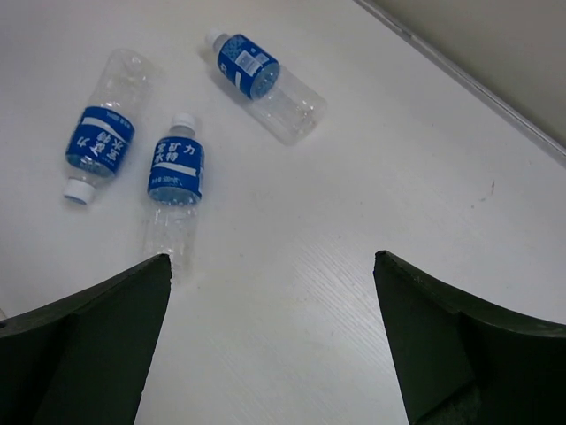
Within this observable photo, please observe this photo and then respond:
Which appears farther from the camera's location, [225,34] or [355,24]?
[355,24]

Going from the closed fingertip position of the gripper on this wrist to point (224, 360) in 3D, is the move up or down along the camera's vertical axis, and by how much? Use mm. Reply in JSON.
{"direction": "down", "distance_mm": 146}

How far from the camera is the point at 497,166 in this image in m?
0.525

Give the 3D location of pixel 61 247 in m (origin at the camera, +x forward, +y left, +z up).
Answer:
(0.419, 0.270, -0.039)

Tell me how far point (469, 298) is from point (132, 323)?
10.0cm

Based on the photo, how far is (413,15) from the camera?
24.41 inches

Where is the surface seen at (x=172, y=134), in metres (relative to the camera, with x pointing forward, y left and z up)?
(0.439, 0.141, 0.102)

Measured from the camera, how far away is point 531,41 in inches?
20.37

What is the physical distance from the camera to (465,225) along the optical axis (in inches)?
19.06

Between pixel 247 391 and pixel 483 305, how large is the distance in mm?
357

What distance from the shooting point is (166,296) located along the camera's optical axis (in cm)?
14.4

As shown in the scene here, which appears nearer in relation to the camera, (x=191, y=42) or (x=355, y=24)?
(x=191, y=42)

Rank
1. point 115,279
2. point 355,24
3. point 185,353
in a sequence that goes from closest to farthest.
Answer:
point 115,279, point 185,353, point 355,24

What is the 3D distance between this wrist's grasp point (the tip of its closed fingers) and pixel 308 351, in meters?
0.295

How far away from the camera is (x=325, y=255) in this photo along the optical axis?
449 millimetres

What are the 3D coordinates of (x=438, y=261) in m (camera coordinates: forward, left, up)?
(0.461, -0.203, -0.062)

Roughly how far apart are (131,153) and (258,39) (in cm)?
27.6

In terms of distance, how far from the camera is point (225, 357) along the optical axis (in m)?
0.396

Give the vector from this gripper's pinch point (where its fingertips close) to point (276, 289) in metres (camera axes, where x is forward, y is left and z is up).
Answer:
(0.279, 0.005, -0.071)

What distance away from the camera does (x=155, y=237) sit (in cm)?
43.4

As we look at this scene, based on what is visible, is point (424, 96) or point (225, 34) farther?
point (424, 96)

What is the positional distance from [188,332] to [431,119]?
46.3 cm

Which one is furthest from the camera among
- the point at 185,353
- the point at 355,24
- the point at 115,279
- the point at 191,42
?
the point at 355,24

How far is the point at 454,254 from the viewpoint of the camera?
0.467 m

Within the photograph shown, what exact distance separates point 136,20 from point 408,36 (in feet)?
1.498

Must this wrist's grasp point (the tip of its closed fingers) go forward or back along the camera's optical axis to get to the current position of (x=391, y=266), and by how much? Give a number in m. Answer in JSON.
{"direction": "back", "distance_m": 0.024}

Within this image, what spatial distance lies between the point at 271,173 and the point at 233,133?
0.274ft
